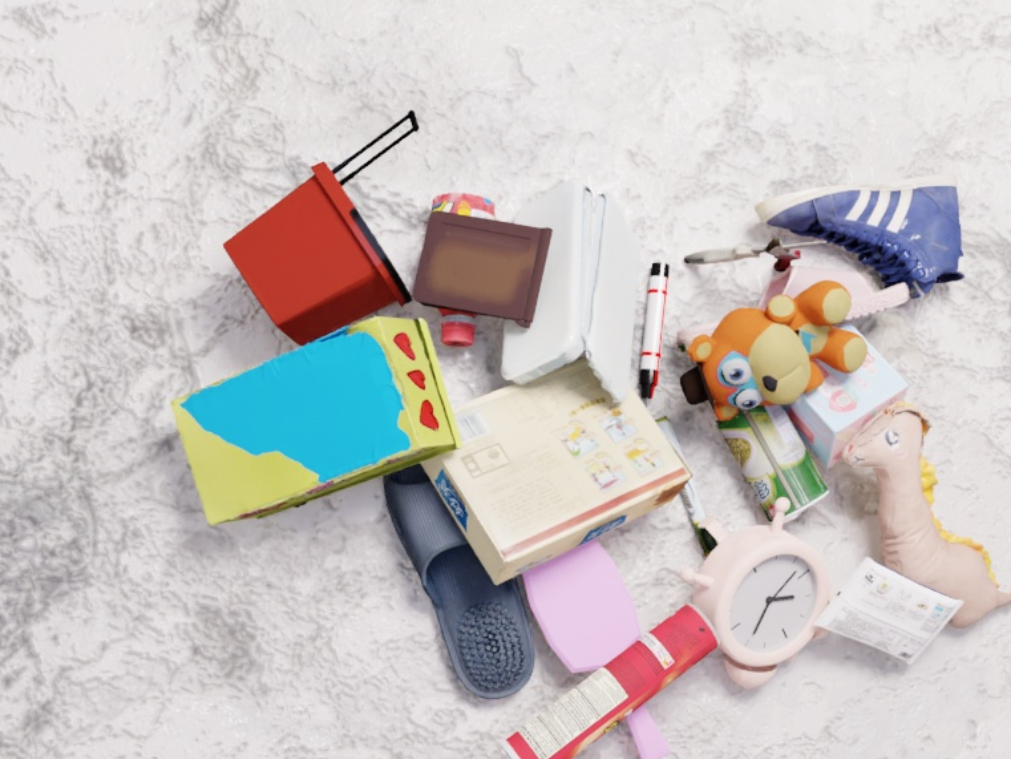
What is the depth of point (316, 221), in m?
1.017
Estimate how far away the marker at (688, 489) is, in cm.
121.3
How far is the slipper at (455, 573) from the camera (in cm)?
111.6
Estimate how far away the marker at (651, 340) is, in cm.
121.4
